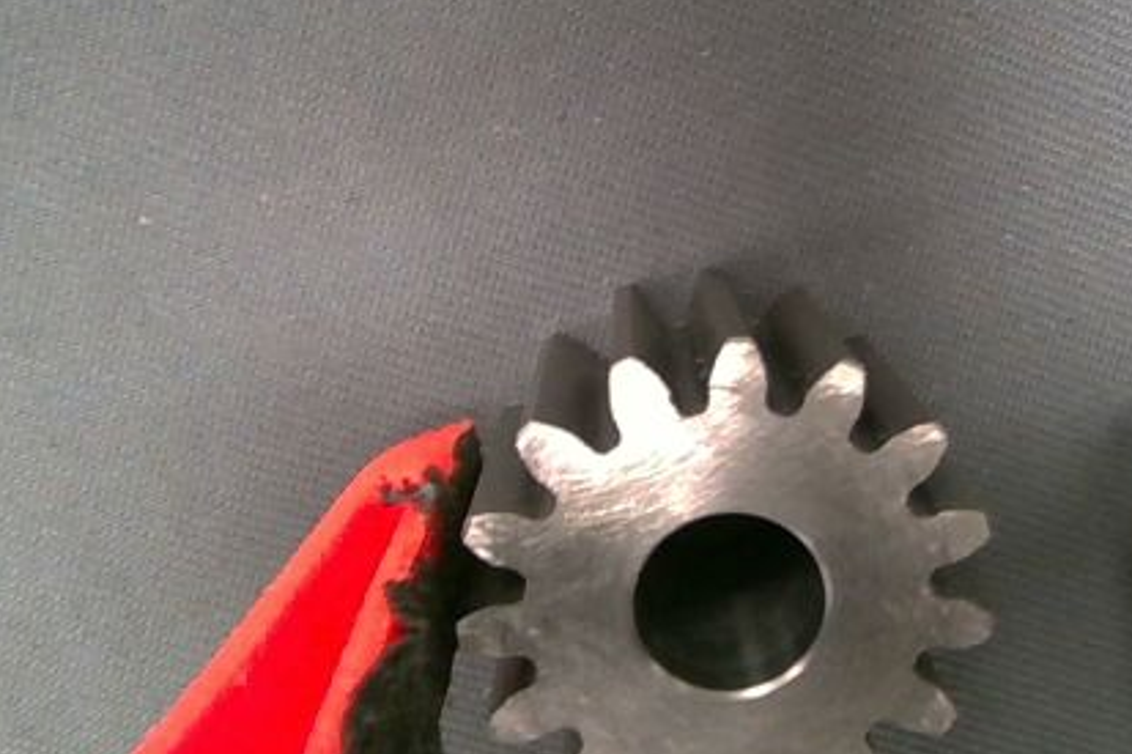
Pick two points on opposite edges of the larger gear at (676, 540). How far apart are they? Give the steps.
Actual size ≈ 3.6 cm
Opposite edges: (537, 401), (867, 730)
Size in the image = √((867 - 537)² + (730 - 401)²) = 466 px
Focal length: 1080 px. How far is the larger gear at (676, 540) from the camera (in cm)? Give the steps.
Distance from the camera = focal length · actual size / size in the image = 1080 · 3.6 / 466 = 8.3 cm
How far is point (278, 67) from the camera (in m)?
0.096
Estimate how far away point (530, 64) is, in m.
0.098
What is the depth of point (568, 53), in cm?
9.8
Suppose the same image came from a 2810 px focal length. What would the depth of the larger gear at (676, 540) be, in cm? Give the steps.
Distance from the camera = focal length · actual size / size in the image = 2810 · 3.6 / 466 = 21.7 cm
